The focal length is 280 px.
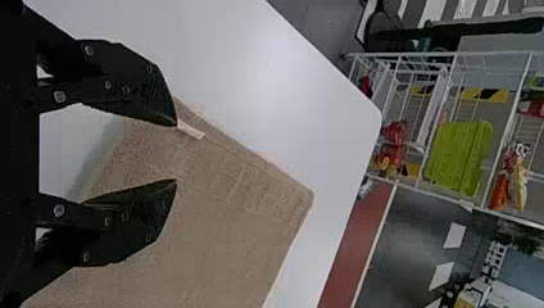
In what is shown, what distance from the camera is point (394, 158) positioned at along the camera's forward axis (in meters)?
1.55

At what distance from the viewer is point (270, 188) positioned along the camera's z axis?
0.40 meters

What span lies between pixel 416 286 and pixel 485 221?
6.23m

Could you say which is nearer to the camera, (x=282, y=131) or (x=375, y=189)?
(x=282, y=131)

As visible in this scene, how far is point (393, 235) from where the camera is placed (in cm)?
331.0

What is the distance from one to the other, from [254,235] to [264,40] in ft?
0.87

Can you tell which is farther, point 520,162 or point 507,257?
point 507,257

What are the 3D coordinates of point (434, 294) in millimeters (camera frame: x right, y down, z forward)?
(3549, 3106, 6024)

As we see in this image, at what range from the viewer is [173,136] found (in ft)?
0.94

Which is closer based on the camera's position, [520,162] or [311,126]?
[311,126]

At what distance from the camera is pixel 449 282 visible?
7.08 metres

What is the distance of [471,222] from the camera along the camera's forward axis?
718.4 cm

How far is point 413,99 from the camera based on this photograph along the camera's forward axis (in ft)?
6.39

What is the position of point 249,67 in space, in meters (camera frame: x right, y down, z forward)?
(-0.027, -0.102, 0.330)

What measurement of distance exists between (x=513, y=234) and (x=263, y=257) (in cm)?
1390.8

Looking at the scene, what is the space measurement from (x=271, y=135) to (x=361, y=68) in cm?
156.2

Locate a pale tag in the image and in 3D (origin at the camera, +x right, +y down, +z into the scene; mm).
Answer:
(190,130), at (-87, -24, 296)

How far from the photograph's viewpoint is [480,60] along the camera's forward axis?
60.51 inches
